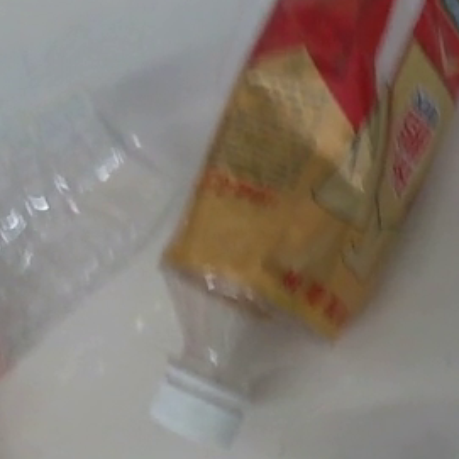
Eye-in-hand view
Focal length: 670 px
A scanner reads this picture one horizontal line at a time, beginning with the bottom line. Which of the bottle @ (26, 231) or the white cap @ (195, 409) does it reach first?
the white cap
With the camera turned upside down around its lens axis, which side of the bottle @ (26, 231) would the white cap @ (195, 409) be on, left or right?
left
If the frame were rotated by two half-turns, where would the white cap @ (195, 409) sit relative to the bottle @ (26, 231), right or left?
right
